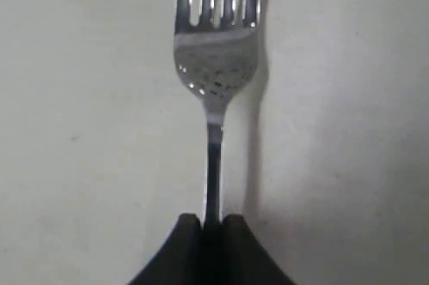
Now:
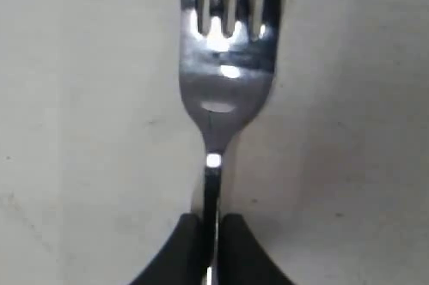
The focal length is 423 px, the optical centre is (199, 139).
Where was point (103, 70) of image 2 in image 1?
[50, 98]
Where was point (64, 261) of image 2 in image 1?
[2, 250]
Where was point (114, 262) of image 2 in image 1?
[37, 252]
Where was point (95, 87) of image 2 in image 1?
[44, 109]
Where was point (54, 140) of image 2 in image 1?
[11, 148]
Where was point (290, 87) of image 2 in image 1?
[166, 115]
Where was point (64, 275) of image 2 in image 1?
out of view
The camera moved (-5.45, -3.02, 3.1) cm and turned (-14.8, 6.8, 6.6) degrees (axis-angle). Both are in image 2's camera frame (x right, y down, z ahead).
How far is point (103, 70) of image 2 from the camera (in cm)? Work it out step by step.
Same point in image 1: (50, 98)
Lens distortion: small
Without the rotation = (50, 98) rotated by (14.8, -6.8, -6.6) degrees = (-31, 0)
Parallax in x = -31 − 103 = -134 px
Pixels from centre = -31 − 199 = -230 px
Depth = (focal length × move right − pixels from centre × move ahead) ÷ parallax = (423 × (-5.45) − (-230) × 3.1) ÷ (-134) = (-2305.35 − (-713)) ÷ (-134) = -1592.35 ÷ (-134) = 11.9 cm
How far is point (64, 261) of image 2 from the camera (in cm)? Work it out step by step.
Same point in image 1: (2, 250)
Lens distortion: small
Without the rotation = (2, 250) rotated by (14.8, -6.8, -6.6) degrees = (-45, 167)
Parallax in x = -45 − 64 = -109 px
Pixels from centre = -45 − 199 = -244 px
Depth = (focal length × move right − pixels from centre × move ahead) ÷ parallax = (423 × (-5.45) − (-244) × 3.1) ÷ (-109) = (-2305.35 − (-756.4)) ÷ (-109) = -1548.95 ÷ (-109) = 14.2 cm
